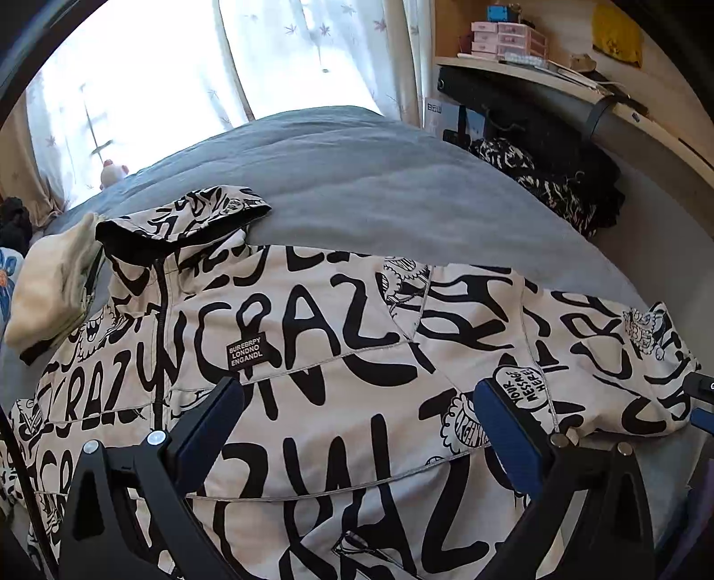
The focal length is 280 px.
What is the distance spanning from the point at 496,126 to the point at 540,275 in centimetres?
68.6

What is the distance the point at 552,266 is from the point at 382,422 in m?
0.293

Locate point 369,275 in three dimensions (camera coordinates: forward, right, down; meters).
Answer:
(0.277, 0.014, -0.026)

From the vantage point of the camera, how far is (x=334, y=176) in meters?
0.451

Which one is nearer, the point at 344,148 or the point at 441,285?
the point at 441,285

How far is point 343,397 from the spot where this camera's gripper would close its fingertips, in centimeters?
7.3

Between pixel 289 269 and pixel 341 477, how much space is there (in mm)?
215

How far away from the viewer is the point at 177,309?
26.8 cm

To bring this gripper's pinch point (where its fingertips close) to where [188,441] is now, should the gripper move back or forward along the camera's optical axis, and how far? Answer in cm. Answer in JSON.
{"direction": "back", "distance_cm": 6.9}

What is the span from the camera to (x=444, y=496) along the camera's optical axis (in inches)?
5.46

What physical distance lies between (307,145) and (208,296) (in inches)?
18.64

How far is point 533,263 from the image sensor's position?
293 mm

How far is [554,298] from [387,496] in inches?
10.48

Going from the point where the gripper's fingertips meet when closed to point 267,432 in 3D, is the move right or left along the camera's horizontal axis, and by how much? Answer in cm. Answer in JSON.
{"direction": "left", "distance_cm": 6.3}

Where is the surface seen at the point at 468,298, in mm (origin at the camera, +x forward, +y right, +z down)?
(248, 108, -3)

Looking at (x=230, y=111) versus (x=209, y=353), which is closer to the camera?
(x=209, y=353)

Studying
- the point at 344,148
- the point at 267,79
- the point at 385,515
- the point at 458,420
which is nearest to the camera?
the point at 385,515

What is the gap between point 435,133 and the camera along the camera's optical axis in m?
0.978

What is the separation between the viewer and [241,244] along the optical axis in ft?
1.003

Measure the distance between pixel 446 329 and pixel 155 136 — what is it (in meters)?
1.253

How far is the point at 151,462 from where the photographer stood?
49 mm

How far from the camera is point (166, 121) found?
0.724 metres

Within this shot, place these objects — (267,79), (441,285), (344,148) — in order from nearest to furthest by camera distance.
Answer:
(441,285) → (344,148) → (267,79)

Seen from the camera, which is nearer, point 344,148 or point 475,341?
point 475,341

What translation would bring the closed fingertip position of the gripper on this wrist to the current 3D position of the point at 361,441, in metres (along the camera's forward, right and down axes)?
(0.039, 0.005, 0.060)

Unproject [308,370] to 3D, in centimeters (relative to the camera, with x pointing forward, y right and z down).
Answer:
(21.2, -3.7, 5.5)

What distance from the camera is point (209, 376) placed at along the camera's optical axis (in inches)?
8.28
